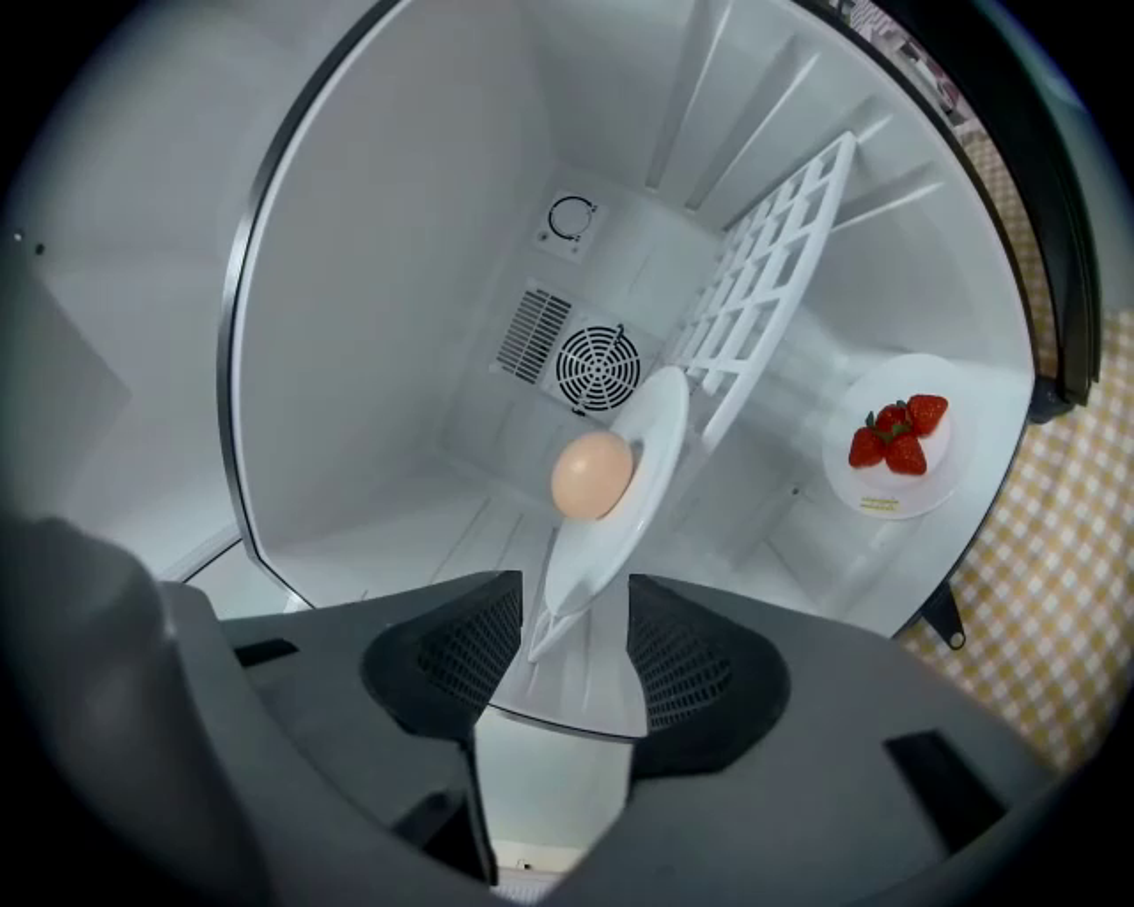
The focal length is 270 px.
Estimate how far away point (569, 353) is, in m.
0.247
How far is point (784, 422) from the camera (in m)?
0.251
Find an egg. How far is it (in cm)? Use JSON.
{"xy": [590, 473], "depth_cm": 13.2}
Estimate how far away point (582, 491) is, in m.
0.136
